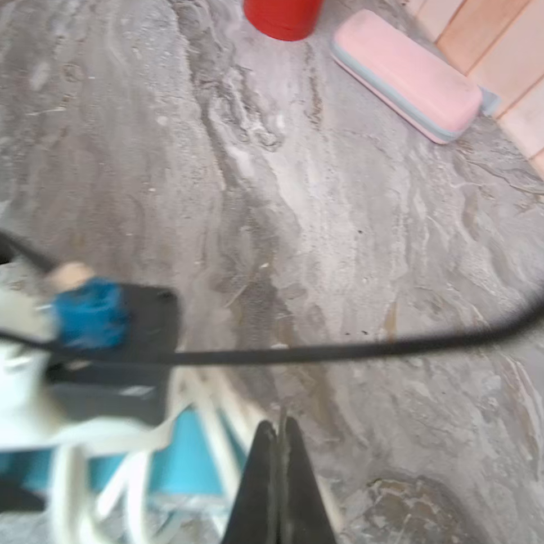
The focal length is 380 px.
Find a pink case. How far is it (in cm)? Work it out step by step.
Position in the image: (412, 80)
Endpoints: (339, 28), (469, 123)
Span in the image = sqrt((469 - 339)^2 + (123 - 28)^2) = 161 px
Physical span ≈ 16.8 cm
Distance = focal length * physical span / span in the image = 380 * 16.8 / 161 = 39.7 cm
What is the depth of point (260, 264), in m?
0.31
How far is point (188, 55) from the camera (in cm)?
39.0
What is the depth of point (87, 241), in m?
0.28
